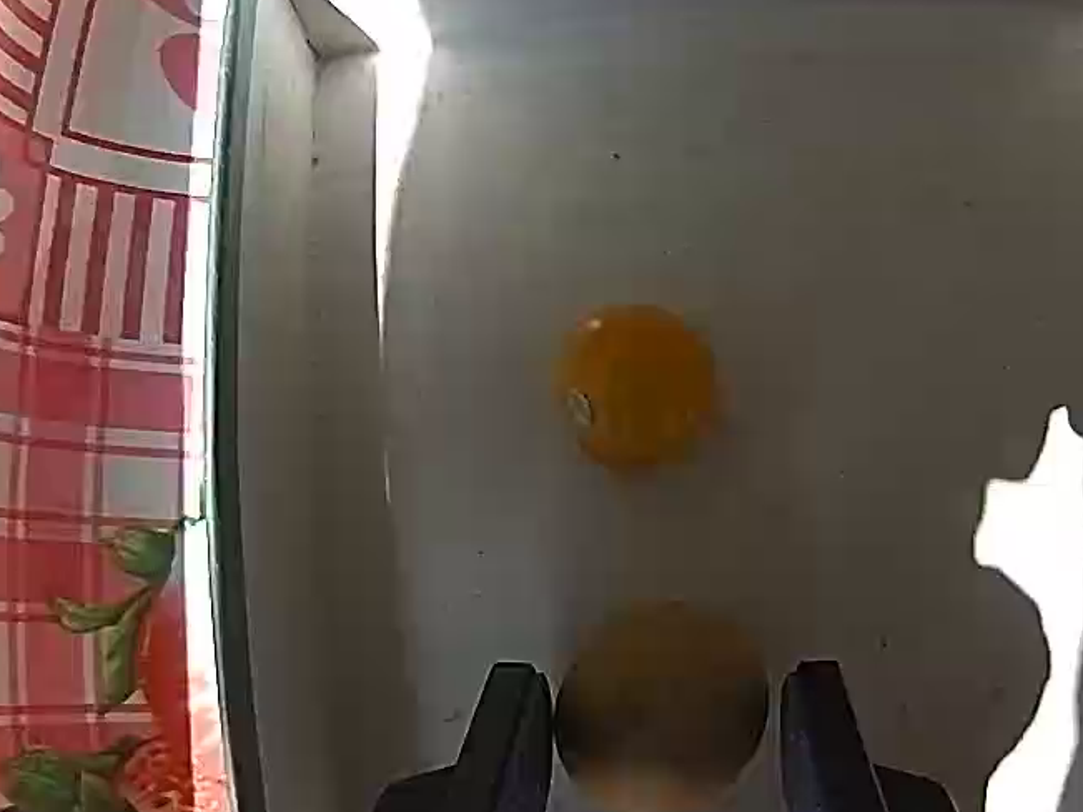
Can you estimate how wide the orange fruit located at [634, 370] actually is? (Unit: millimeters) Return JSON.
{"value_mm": 21}
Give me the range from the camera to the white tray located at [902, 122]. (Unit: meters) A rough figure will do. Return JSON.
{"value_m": 0.15}
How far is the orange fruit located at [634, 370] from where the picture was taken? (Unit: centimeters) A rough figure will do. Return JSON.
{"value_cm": 13}
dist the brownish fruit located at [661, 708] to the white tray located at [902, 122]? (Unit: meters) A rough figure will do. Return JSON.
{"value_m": 0.10}
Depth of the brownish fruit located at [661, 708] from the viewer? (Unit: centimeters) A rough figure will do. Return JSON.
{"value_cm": 12}
